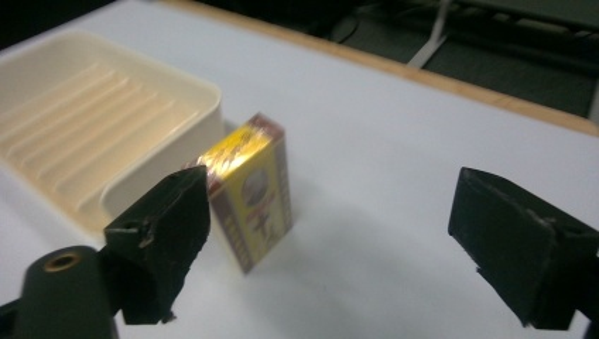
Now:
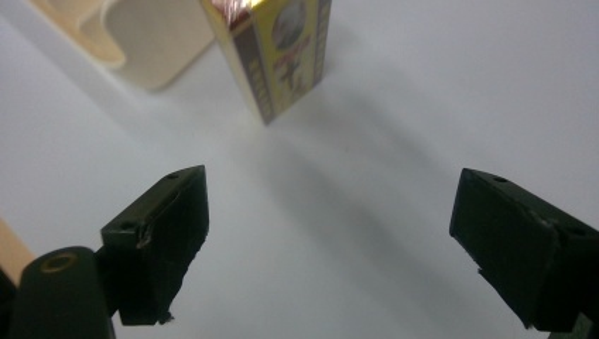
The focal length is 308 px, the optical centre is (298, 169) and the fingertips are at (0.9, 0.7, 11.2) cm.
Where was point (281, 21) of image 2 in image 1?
[248, 185]
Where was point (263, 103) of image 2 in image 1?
[240, 253]
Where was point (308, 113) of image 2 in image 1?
[284, 256]
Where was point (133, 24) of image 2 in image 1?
[126, 199]
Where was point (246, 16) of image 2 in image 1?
[218, 185]
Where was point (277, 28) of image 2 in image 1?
[245, 190]
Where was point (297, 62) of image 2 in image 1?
[267, 214]
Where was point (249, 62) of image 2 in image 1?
[224, 219]
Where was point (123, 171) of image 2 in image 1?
out of view
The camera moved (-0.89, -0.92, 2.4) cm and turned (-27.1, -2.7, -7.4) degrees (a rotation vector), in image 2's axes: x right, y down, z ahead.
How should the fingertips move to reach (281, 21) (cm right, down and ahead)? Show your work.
In image 1: (248, 185)
Lens distortion: small
With the camera's turn undone = (248, 185) rotated by (27.1, 2.7, 7.4) degrees = (267, 25)
Shift in x = 267 - 281 = -14 px
Pixels from centre = 267 - 298 = -31 px
Depth = (focal length * move right - pixels from centre * move ahead) / shift = (308 * (-0.89) - (-31) * 2.4) / (-14) = (-274.12 - (-74.4)) / (-14) = -199.72 / (-14) = 14.3 cm
Right of the camera = (x - centre x) * depth / focal length = (281 - 298) * 14.3 / 308 = -0.8 cm
Down from the camera = (y - centre y) * depth / focal length = (21 - 169) * 14.3 / 308 = -6.9 cm
From the fingertips = (right, down, depth) - fingertips = (-0.8, -6.9, 14.3) - (0.9, 0.7, 11.2) = (-1.7, -7.6, 3.1) cm
Between the fingers? no
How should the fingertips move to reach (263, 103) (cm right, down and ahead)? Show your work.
In image 1: (240, 253)
Lens distortion: small
With the camera's turn undone = (240, 253) rotated by (27.1, 2.7, 7.4) degrees = (255, 98)
Shift in x = 255 - 263 = -8 px, too small to triangulate
Depth ≈ 20.2 cm
Right of the camera = (x - centre x) * depth / focal length = (263 - 298) * 20.2 / 308 = -2.3 cm
Down from the camera = (y - centre y) * depth / focal length = (103 - 169) * 20.2 / 308 = -4.3 cm
From the fingertips = (right, down, depth) - fingertips = (-2.3, -4.3, 20.2) - (0.9, 0.7, 11.2) = (-3.2, -5.0, 9.0) cm
Between the fingers? no
